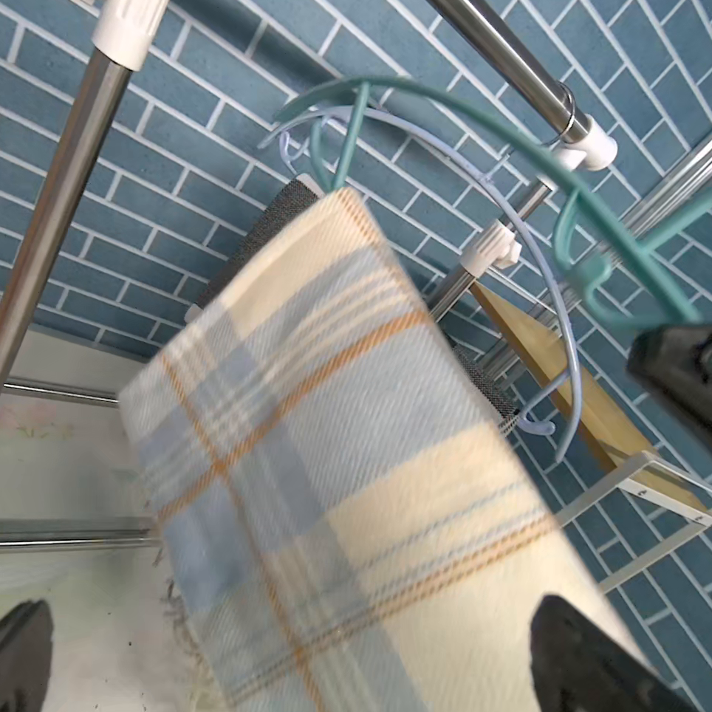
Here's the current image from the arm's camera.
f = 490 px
(1) Quick one: fingertip distance to the scarf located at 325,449? In inches, please.
Solution: 5.3 inches
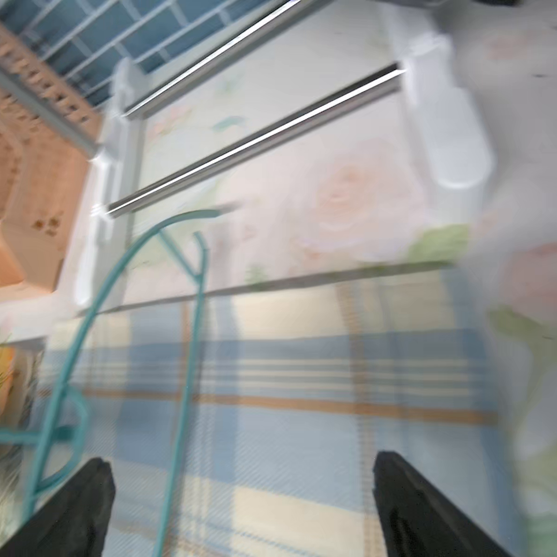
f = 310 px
(2) Quick one: fingertip distance to the plaid scarf located at 291,386? In inches, please.
Solution: 5.5 inches
